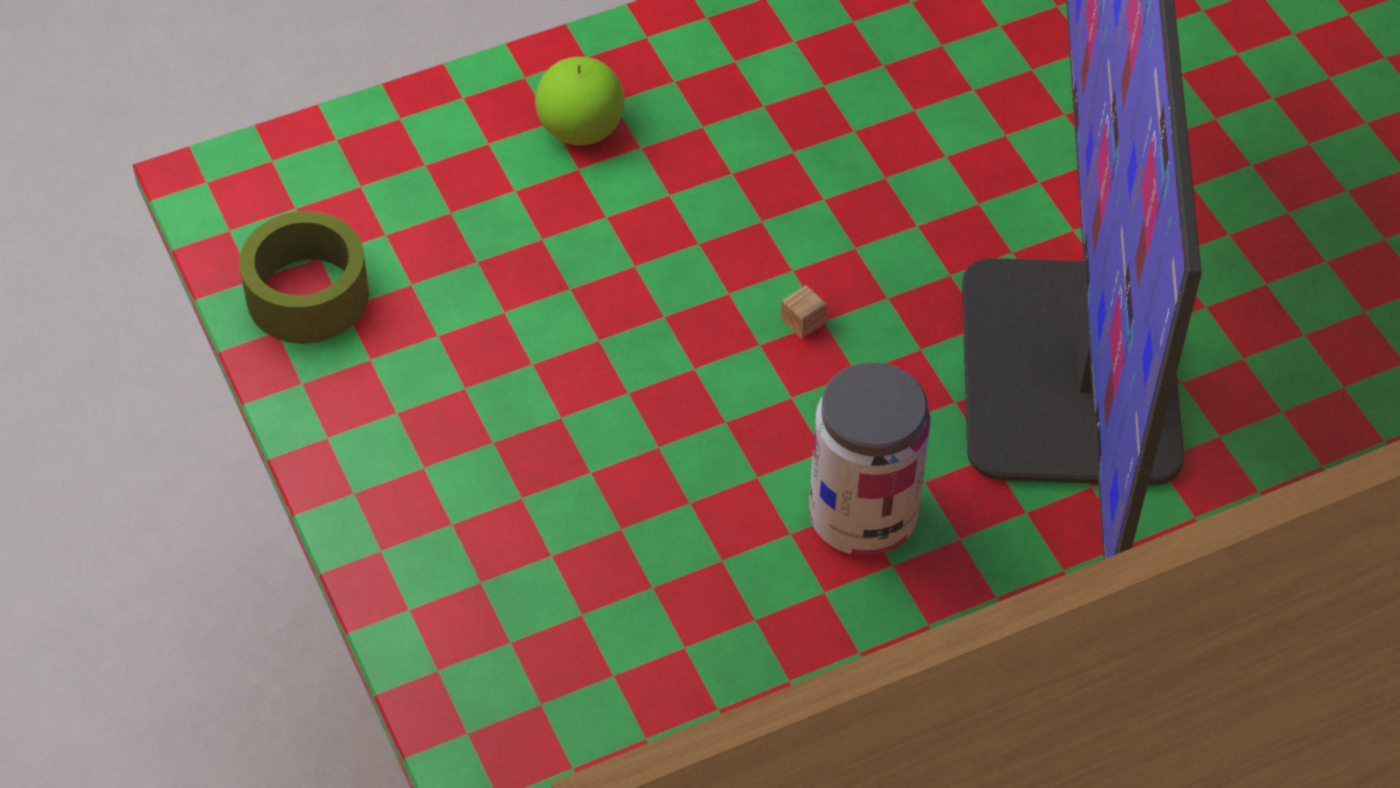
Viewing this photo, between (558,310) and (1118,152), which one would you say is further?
(558,310)

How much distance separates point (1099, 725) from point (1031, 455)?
603mm

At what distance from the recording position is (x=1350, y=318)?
7.330ft

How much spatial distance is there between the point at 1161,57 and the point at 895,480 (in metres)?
0.412

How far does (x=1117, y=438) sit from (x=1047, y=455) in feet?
0.823

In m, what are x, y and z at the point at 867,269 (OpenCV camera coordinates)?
(0.139, -0.103, 2.259)

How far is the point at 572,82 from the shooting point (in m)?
2.287

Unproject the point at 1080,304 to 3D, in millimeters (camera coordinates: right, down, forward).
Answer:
(311, -73, 2227)

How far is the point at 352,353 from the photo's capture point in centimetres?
220.0

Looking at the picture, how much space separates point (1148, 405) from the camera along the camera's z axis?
5.753 ft

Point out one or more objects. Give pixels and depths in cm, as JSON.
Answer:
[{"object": "jar", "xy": [869, 458], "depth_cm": 198.6}, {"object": "cube", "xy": [803, 311], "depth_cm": 219.8}]

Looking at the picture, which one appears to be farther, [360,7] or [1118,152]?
[360,7]

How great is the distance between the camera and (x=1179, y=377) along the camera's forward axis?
2196mm

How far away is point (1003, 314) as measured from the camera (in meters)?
2.219

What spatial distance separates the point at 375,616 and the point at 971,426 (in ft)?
1.610

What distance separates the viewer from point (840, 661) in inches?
80.09

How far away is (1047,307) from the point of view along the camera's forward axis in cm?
222.4

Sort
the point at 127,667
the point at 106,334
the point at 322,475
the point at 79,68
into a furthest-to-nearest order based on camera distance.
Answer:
the point at 79,68
the point at 106,334
the point at 127,667
the point at 322,475
